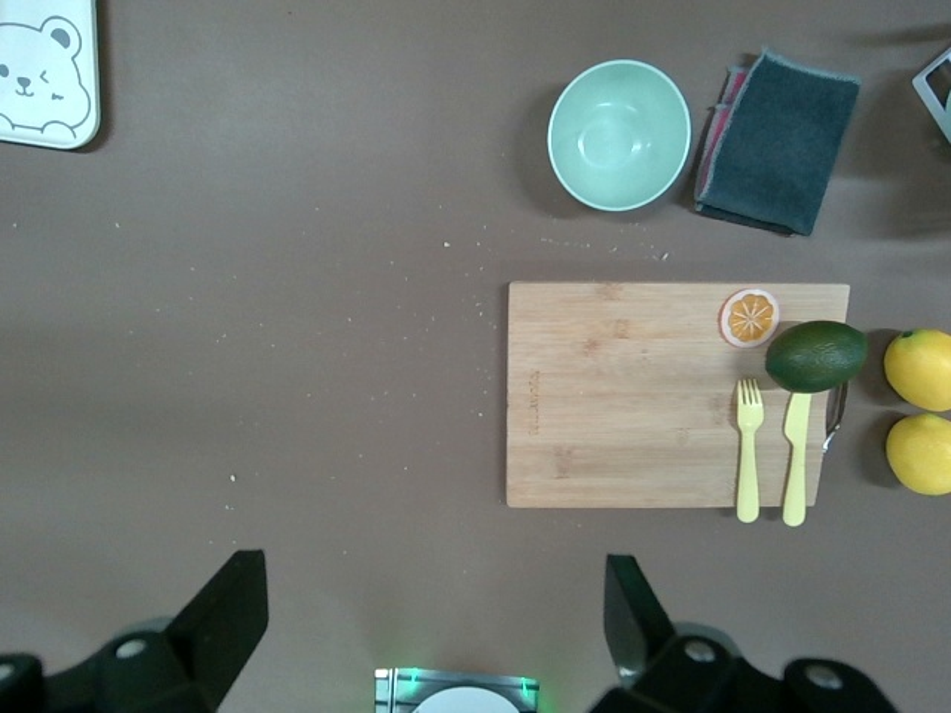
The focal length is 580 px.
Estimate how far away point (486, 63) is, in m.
0.515
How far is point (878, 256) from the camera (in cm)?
55.1
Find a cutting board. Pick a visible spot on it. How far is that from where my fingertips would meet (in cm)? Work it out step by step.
Where the fingertips would meet: pixel (441, 568), depth: about 16.4 cm
Cutting board: pixel (626, 372), depth: about 56.9 cm
Ahead = object depth - fingertip depth = 56.9 - 16.4 = 40.5 cm
Right of the fingertips: about 15.6 cm
Down from the fingertips: about -4.7 cm
Distance = sqrt(ahead^2 + right^2 + down^2) = sqrt(40.5^2 + 15.6^2 + (-4.7)^2) = 43.7 cm
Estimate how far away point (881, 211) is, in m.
0.541
